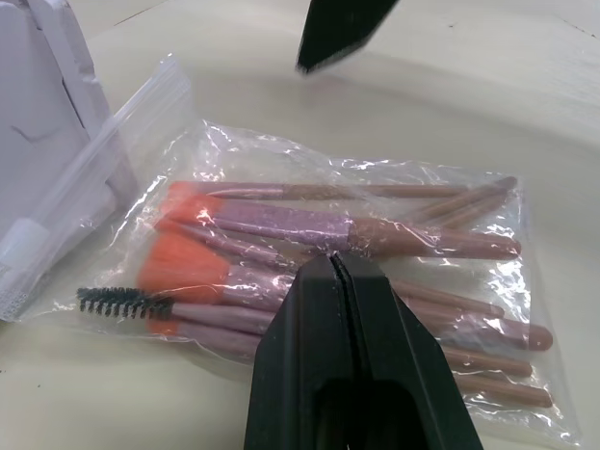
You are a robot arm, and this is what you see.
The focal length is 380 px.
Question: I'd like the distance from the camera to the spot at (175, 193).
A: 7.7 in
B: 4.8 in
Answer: B

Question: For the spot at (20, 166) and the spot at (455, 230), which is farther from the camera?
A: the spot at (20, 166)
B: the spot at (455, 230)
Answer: B

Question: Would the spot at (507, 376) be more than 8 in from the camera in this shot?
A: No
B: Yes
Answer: A

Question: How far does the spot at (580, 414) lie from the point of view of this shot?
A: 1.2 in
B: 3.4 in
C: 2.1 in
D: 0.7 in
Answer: B

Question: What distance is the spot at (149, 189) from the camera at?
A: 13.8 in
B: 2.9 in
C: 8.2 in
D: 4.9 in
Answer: D

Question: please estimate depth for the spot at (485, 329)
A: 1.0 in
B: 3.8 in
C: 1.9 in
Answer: B

